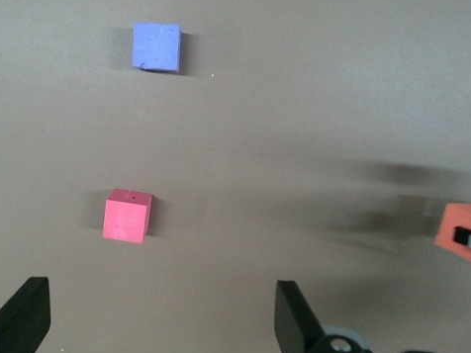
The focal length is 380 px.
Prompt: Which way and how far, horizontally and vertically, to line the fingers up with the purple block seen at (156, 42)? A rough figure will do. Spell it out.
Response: left three centimetres, up eighteen centimetres

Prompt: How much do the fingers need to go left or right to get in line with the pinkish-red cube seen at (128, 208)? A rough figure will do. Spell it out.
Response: left seven centimetres

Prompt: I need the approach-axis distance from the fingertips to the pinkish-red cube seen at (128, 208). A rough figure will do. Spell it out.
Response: thirty-eight centimetres

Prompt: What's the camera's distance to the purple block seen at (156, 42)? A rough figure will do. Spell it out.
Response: fifty-one centimetres

